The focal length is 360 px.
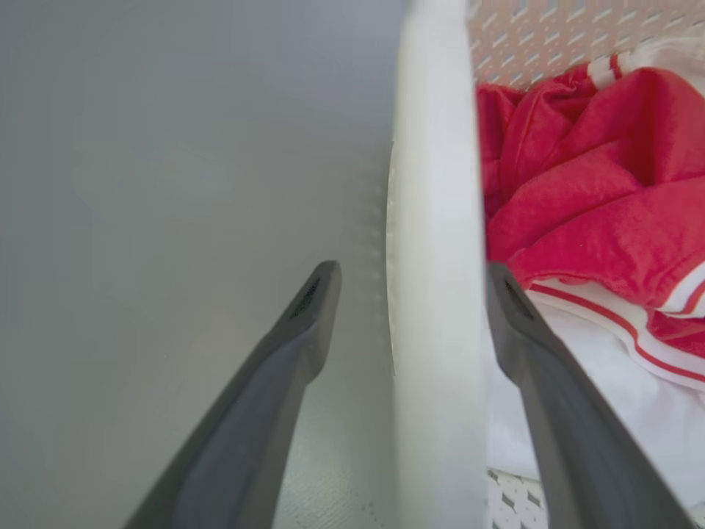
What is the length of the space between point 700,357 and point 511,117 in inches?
5.17

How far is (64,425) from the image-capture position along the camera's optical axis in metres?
0.190

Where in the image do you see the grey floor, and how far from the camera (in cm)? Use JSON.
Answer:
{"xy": [113, 220], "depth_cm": 18.8}

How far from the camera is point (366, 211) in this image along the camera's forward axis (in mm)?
200

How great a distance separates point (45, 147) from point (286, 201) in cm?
11.5

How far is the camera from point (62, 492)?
190 millimetres

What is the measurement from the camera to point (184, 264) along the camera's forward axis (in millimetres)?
193

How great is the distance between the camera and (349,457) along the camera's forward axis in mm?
205

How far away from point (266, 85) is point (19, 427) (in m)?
0.211

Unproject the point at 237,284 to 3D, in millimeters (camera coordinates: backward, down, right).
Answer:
(-197, 10, -60)

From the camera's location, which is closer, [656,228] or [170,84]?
[656,228]

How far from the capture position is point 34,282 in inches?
7.28

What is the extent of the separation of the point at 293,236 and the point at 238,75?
0.290 ft

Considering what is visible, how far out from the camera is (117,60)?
0.600 feet

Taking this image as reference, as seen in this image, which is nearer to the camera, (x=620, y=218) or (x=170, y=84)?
(x=620, y=218)

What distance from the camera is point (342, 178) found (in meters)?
0.197

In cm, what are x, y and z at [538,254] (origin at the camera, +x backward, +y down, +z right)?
(-13.2, -0.4, 7.3)
